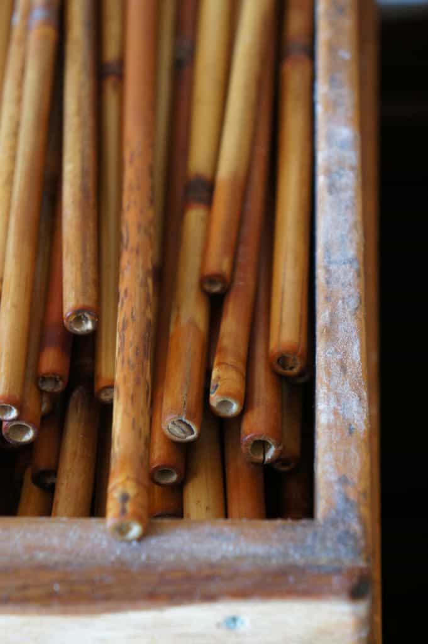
What's the depth to the thin bamboo rod seen at (245,258), in metres? Round it.
0.28 meters
